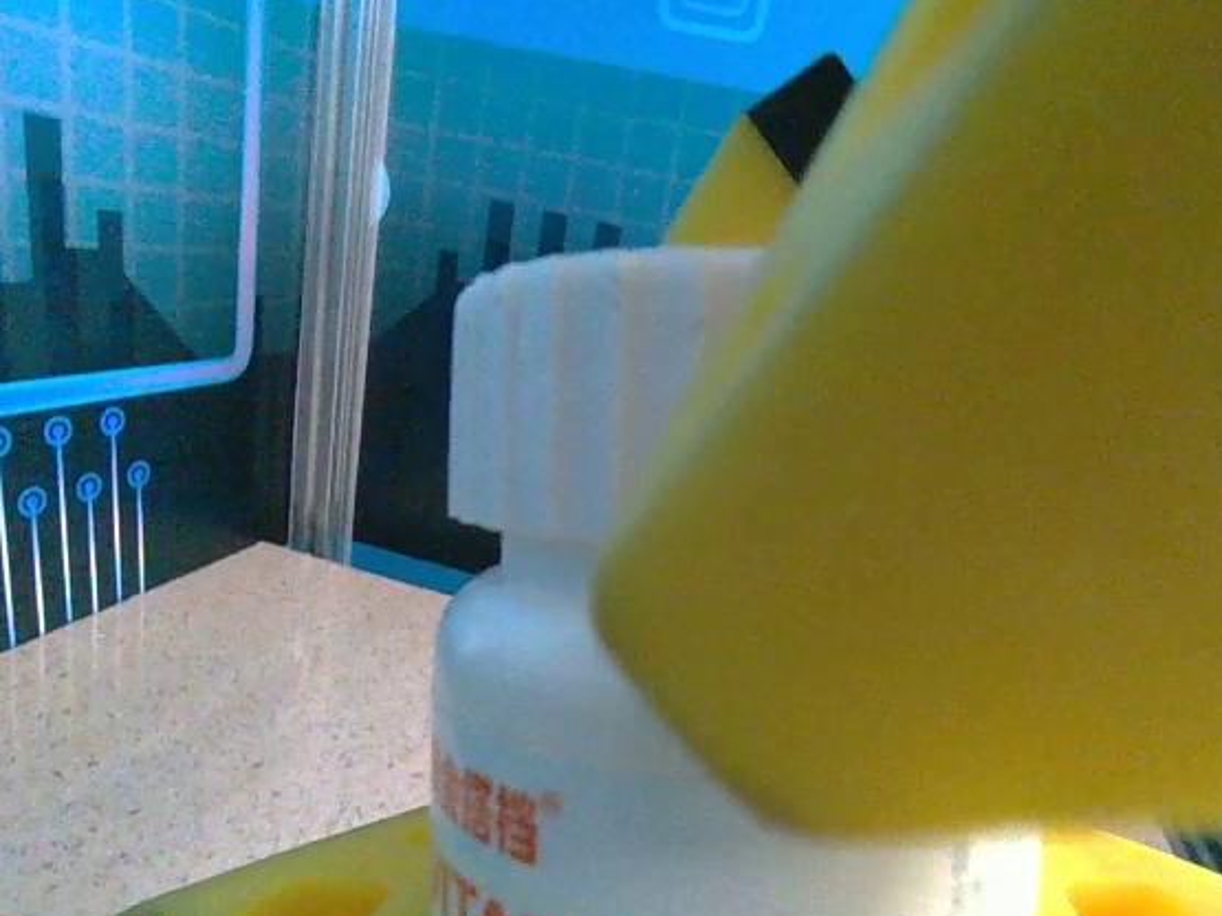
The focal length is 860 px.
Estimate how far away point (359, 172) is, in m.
0.64
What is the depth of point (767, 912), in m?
0.04
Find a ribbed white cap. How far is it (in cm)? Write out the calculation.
Pixel: (575, 353)
Opposite edges: (595, 545), (609, 252)
Span in pixels = sqrt((609 - 595)**2 + (545 - 252)**2) = 293 px
True span ~ 1.6 cm
Depth = focal length * true span / span in pixels = 860 * 1.6 / 293 = 4.7 cm
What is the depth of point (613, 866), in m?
0.04
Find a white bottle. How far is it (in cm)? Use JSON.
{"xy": [619, 910], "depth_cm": 4.5}
